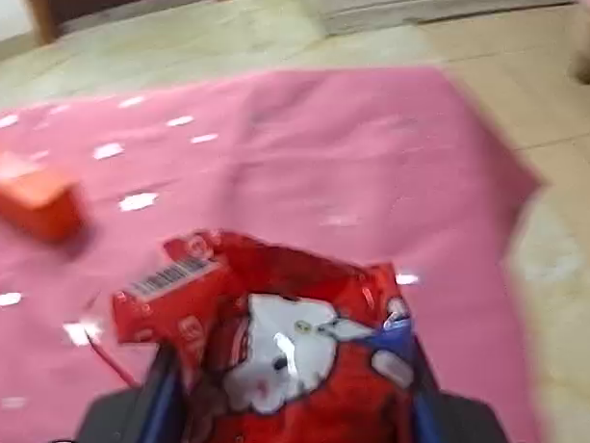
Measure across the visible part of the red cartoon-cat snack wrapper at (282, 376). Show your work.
Actual size ≈ 4.3 cm
Edges: (188, 405), (415, 337)
Size in pixels = √((415 − 188)² + (405 − 337)²) = 237 px
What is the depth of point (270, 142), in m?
0.298
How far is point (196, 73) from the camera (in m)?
1.997
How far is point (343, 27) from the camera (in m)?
2.043
